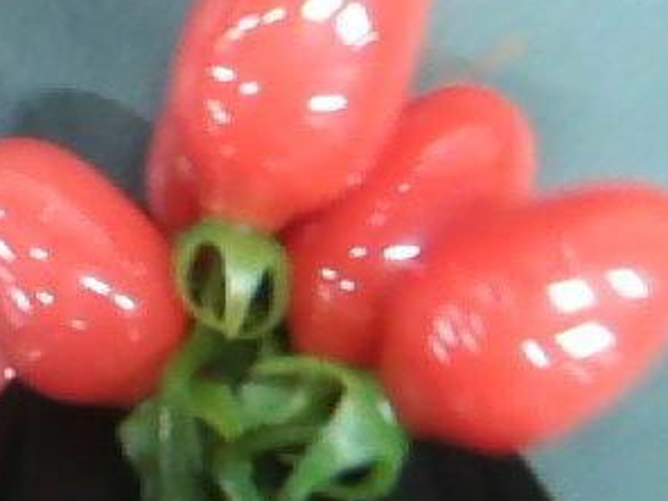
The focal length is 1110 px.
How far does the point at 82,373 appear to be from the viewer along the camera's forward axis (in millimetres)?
92

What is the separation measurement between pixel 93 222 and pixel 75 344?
10 mm

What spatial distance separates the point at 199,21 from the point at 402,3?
17 mm

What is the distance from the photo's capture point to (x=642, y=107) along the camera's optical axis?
5.17 inches

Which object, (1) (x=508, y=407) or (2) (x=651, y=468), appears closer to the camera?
(1) (x=508, y=407)

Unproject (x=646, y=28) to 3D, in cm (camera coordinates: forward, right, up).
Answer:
(12.8, 3.5, 2.5)

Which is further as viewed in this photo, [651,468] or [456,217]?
[651,468]

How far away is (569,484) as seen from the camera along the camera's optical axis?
13.2 centimetres

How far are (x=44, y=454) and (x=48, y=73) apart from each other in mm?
52

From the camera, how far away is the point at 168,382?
0.092 metres

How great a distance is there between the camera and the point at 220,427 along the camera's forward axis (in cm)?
9.1

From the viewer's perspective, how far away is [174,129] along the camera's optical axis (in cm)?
9.3

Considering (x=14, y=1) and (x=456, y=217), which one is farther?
(x=14, y=1)

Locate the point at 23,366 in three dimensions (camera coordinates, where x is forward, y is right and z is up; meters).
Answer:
(0.093, -0.026, -0.010)

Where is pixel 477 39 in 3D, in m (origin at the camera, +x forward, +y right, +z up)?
(0.131, 0.017, 0.025)

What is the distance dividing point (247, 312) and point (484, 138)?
2.6cm

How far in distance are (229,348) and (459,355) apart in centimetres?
1.9

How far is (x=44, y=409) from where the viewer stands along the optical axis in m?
0.094

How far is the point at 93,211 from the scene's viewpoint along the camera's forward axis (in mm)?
94

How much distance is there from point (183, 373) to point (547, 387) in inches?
1.14

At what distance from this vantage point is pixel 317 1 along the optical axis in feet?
0.281
